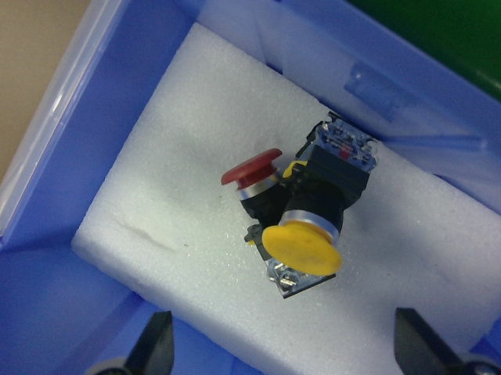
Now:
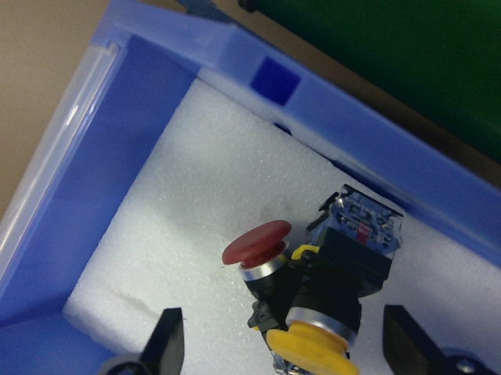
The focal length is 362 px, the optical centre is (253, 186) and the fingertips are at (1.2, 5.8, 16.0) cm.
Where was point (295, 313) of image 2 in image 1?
[287, 215]
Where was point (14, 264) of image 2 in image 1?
[30, 190]
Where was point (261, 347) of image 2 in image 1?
[255, 268]
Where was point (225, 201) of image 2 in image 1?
[222, 135]
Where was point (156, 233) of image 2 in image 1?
[159, 167]
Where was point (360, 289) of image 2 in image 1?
[342, 199]
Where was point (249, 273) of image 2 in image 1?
[244, 192]
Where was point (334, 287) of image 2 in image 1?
[320, 194]
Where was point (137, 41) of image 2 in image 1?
out of view
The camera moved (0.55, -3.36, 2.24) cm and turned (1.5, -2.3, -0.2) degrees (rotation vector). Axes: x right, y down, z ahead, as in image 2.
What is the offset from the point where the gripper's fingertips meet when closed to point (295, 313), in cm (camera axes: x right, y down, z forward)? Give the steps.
In image 1: (287, 215)
Lens distortion: small
With the camera's turn undone = (287, 215) rotated by (-1.5, 2.3, 0.2) degrees = (302, 225)
Disparity in y = 225 - 313 = -88 px
Pixels from centre = 225 - 186 = 39 px
Depth = (focal length * move down - pixels from centre * move ahead) / disparity = (362 * (-3.36) - 39 * 2.24) / (-88) = (-1216.32 - 87.36) / (-88) = -1303.68 / (-88) = 14.8 cm
Right of the camera = (x - centre x) * depth / focal length = (295 - 253) * 14.8 / 362 = 1.7 cm
Down from the camera = (y - centre y) * depth / focal length = (313 - 186) * 14.8 / 362 = 5.2 cm
From the fingertips = (right, down, depth) - fingertips = (1.7, 5.2, 14.8) - (1.2, 5.8, 16.0) = (0.5, -0.6, -1.2) cm
Between the fingers? yes
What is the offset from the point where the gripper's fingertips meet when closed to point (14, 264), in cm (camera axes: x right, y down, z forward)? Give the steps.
In image 1: (30, 190)
Lens distortion: small
With the camera's turn undone = (30, 190) rotated by (-1.5, 2.3, 0.2) degrees = (49, 199)
Disparity in y = 199 - 264 = -65 px
Pixels from centre = 199 - 186 = 13 px
Depth = (focal length * move down - pixels from centre * move ahead) / disparity = (362 * (-3.36) - 13 * 2.24) / (-65) = (-1216.32 - 29.12) / (-65) = -1245.44 / (-65) = 19.2 cm
Right of the camera = (x - centre x) * depth / focal length = (14 - 253) * 19.2 / 362 = -12.7 cm
Down from the camera = (y - centre y) * depth / focal length = (264 - 186) * 19.2 / 362 = 4.1 cm
From the fingertips = (right, down, depth) - fingertips = (-12.7, 4.1, 19.2) - (1.2, 5.8, 16.0) = (-13.9, -1.7, 3.2) cm
Between the fingers? no
